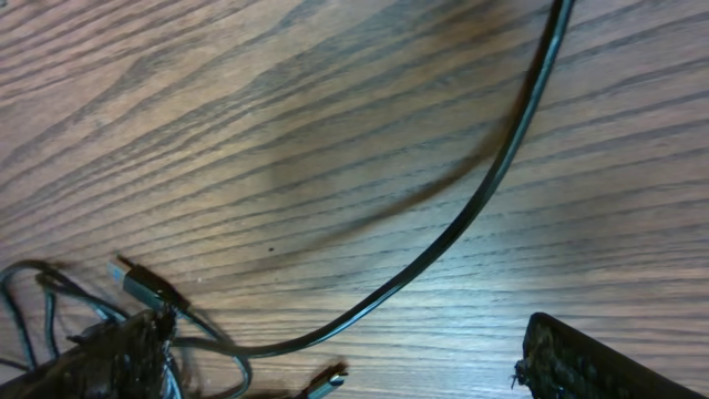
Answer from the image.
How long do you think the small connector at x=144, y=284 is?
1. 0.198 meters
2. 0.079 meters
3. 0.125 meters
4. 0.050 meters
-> 4
